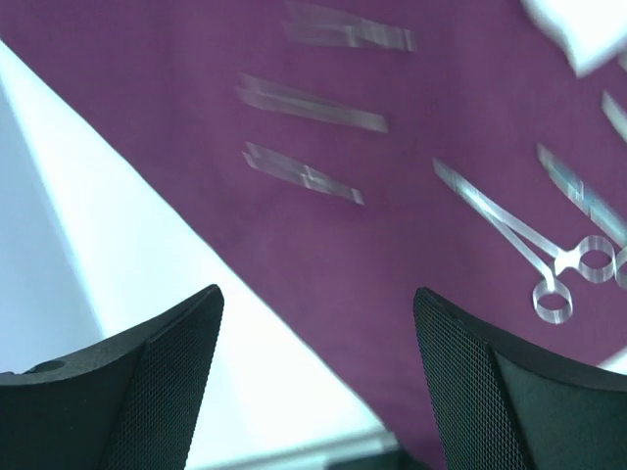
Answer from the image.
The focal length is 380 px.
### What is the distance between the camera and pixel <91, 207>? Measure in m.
0.354 m.

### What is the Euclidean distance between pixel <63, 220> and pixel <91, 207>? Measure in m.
0.034 m.

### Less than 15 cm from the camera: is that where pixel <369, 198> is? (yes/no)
No.

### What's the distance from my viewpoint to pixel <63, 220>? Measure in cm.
36.0 cm.

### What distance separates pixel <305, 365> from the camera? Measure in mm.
351 mm.

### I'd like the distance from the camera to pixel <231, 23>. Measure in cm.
30.8 cm.

